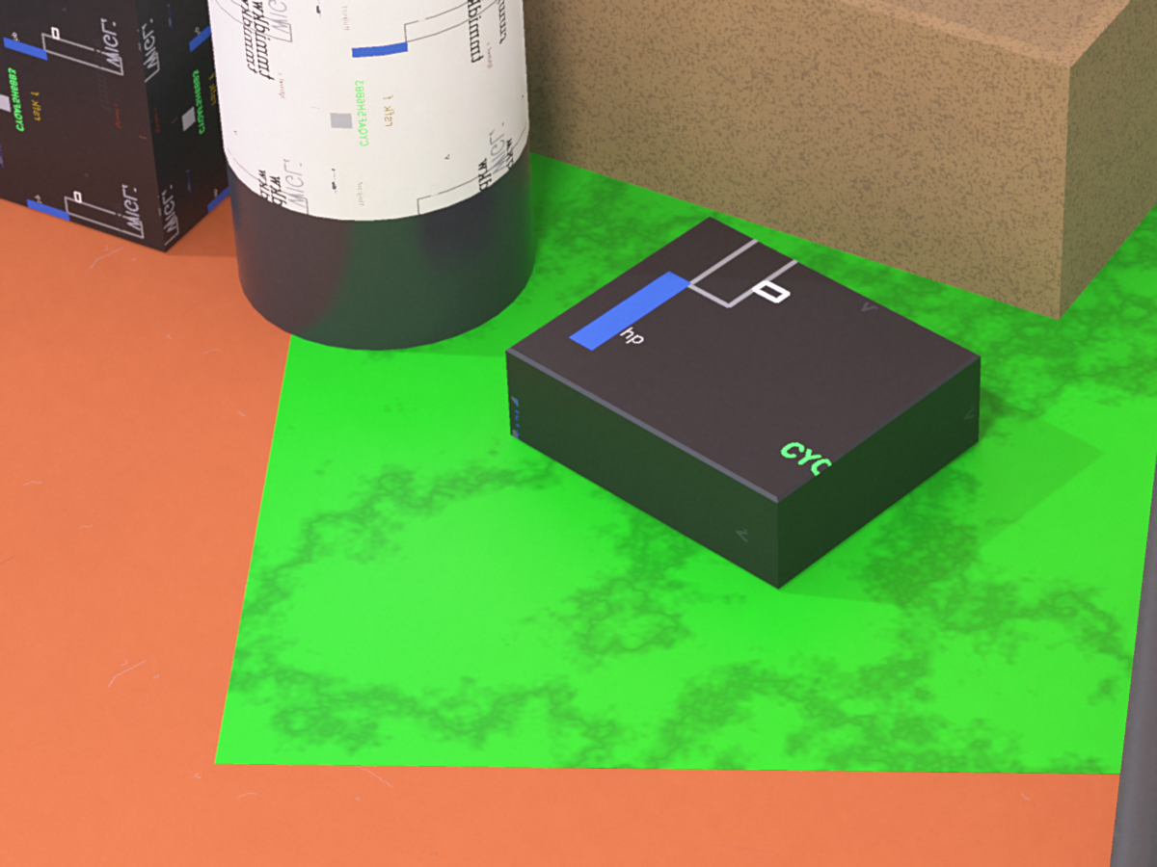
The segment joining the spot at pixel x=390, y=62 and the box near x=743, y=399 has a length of 11.6 cm.
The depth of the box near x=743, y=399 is 97.7 cm.
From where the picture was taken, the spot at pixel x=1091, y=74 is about 100.9 cm away.
